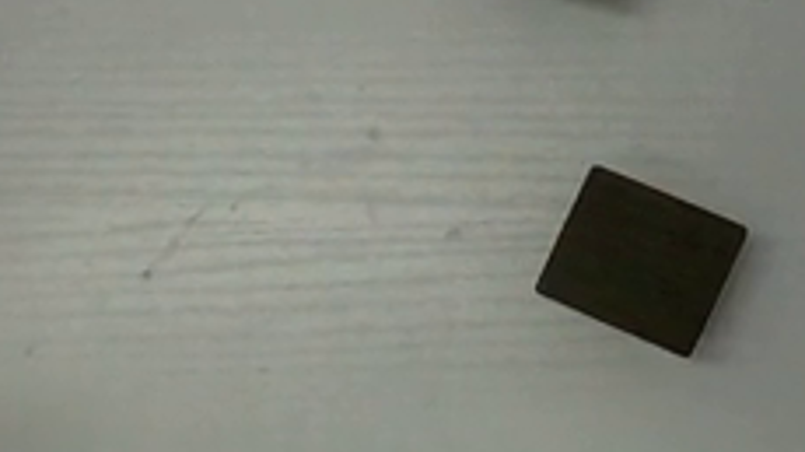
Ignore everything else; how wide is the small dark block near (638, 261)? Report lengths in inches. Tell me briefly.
The width of the small dark block near (638, 261) is 1.4 inches.

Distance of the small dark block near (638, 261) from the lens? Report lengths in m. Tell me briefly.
The distance between the lens and the small dark block near (638, 261) is 0.287 meters.

